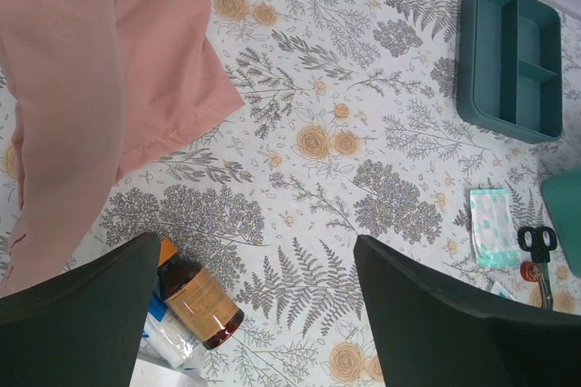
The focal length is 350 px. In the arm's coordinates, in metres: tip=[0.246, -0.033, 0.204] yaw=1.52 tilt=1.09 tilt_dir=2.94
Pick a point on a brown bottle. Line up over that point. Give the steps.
Brown bottle: at (196, 297)
Spot straight below the gripper: (205, 254)
Error right in the picture: about -0.011 m
Error up in the picture: about -0.038 m
Picture right, in the arm's axes = (cos(yaw), sin(yaw)) = (cos(1.52), sin(1.52)) = (0.051, 0.999)
Picture up, in the arm's axes = (-sin(yaw), cos(yaw)) = (-0.999, 0.051)
Move = error right * picture right + error up * picture up = -0.011 * (0.051, 0.999) + (-0.038) * (-0.999, 0.051) = (0.037, -0.013) m
Target = tip + move = (0.246, -0.033) + (0.037, -0.013) = (0.283, -0.046) m
Length of the move = sqrt(0.037^2 + (-0.013)^2) = 0.039 m
Lined up already (within 0.02 m)? 0.039 >= 0.02, so no
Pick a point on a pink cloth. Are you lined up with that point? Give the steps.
Pink cloth: at (134, 94)
Spot straight below the gripper: (205, 254)
Error right in the picture: about -0.075 m
Error up in the picture: about 0.150 m
Picture right, in the arm's axes = (cos(yaw), sin(yaw)) = (cos(1.52), sin(1.52)) = (0.051, 0.999)
Picture up, in the arm's axes = (-sin(yaw), cos(yaw)) = (-0.999, 0.051)
Move = error right * picture right + error up * picture up = -0.075 * (0.051, 0.999) + 0.150 * (-0.999, 0.051) = (-0.154, -0.067) m
Target = tip + move = (0.246, -0.033) + (-0.154, -0.067) = (0.092, -0.100) m
Length of the move = sqrt((-0.154)^2 + (-0.067)^2) = 0.168 m
Lined up (within 0.02 m)? 0.168 >= 0.02, so no
